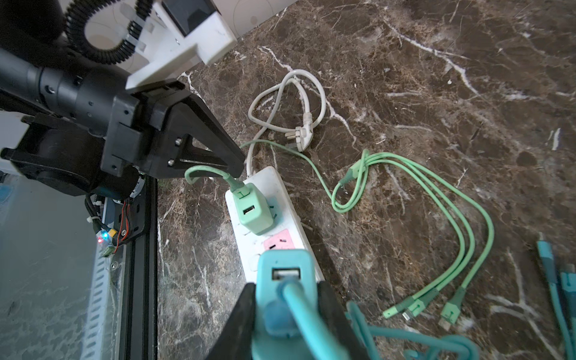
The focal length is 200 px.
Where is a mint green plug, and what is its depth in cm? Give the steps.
Pixel: (253, 208)
Edge pixels: (242, 186), (262, 232)
Apparent size = sqrt((262 - 242)^2 + (232 - 186)^2) = 50 px
Real size ≈ 5.1 cm
Distance = focal length * real size / apparent size = 200 * 5.1 / 50 = 20.4 cm
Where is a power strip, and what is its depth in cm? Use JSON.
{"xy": [285, 236], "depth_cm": 22.6}
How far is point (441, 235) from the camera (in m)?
0.210
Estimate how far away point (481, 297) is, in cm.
18.3
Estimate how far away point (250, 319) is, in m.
0.076
